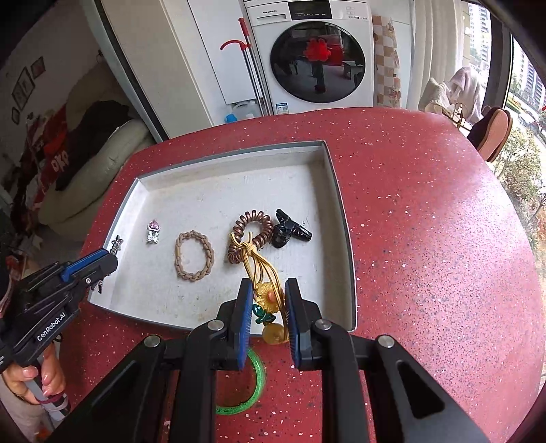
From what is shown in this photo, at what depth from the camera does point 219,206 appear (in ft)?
0.82

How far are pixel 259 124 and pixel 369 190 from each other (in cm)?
23.8

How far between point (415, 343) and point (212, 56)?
4.215 feet

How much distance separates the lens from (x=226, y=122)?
1063 millimetres

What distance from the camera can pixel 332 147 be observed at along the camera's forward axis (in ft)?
0.89

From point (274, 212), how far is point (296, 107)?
1067mm

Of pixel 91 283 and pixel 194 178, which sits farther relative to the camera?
pixel 194 178

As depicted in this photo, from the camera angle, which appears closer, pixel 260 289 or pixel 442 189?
pixel 260 289

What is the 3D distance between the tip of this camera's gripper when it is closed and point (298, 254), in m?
0.07

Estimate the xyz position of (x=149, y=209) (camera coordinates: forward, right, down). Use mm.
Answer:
(283, -180, -36)

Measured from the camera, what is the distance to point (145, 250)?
24.1cm

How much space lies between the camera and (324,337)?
0.222 ft

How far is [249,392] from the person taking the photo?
0.455 feet

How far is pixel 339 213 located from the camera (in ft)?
0.60

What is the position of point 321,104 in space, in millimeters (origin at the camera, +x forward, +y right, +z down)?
(993, 302, -723)

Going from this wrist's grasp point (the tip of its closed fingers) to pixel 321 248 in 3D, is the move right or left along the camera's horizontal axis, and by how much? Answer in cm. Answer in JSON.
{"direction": "right", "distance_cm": 5.0}

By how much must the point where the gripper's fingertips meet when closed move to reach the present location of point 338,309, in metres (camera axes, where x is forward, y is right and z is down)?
(0.028, 0.057, 0.027)

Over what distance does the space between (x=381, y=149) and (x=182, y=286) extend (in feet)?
1.02

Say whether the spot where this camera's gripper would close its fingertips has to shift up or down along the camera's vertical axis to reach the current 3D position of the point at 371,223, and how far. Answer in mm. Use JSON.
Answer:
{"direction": "up", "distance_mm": 46}

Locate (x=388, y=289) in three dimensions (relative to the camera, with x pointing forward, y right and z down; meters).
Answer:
(0.160, 0.108, 0.051)

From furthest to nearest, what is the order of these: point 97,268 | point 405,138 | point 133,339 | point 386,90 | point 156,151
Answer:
point 386,90 > point 156,151 > point 405,138 > point 133,339 > point 97,268

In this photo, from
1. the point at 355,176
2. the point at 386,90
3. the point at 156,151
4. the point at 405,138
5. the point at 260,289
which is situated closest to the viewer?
the point at 260,289

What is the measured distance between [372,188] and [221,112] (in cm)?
105.8

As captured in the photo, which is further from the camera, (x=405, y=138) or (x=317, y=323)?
(x=405, y=138)

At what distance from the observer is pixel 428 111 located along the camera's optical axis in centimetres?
47.5

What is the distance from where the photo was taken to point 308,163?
25.6 cm

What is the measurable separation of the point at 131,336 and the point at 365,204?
0.31m
